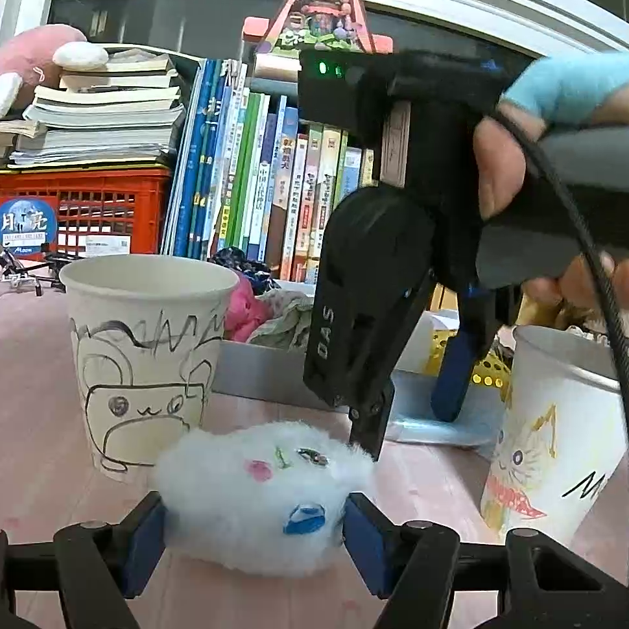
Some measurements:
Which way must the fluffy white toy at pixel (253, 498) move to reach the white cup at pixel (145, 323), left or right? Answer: Left.
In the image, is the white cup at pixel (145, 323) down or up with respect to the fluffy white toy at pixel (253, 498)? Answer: Up.
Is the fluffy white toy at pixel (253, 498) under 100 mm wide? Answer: Yes.
